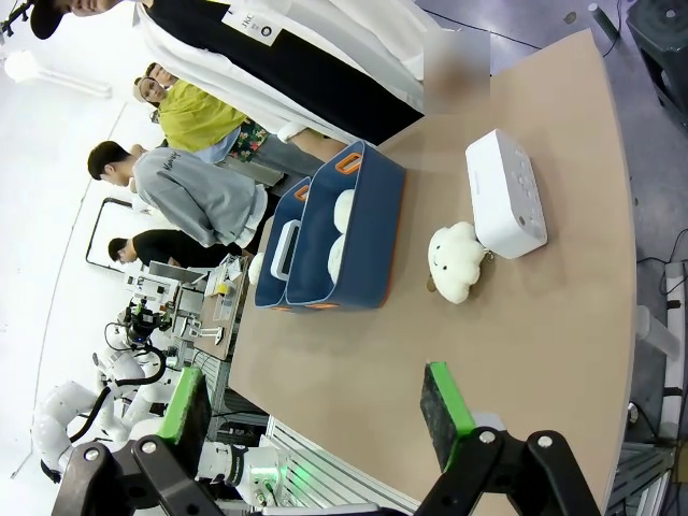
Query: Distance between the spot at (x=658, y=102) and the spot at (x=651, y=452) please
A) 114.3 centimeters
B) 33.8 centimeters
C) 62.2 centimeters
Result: A) 114.3 centimeters
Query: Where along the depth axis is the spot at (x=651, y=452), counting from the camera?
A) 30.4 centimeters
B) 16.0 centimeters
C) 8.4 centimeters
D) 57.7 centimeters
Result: D) 57.7 centimeters
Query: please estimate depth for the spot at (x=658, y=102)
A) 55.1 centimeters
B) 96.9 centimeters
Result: B) 96.9 centimeters
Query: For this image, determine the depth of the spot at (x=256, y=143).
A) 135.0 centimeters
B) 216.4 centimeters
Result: B) 216.4 centimeters
